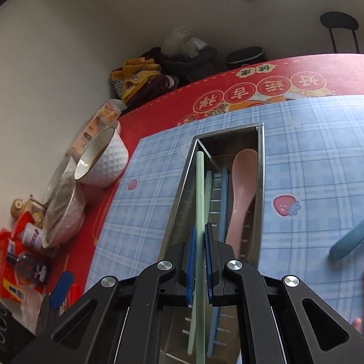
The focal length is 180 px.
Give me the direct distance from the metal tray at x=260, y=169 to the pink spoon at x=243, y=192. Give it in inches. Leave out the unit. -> 1.5
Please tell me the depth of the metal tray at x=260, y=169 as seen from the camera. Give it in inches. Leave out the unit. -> 6.2
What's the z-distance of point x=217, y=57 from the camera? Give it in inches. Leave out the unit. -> 36.8
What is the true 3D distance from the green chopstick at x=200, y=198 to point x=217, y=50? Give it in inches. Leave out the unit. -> 45.2
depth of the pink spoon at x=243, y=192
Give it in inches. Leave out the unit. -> 7.2
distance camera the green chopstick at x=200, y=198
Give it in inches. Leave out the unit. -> 5.2
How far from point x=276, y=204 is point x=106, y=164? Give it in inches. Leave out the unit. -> 12.2
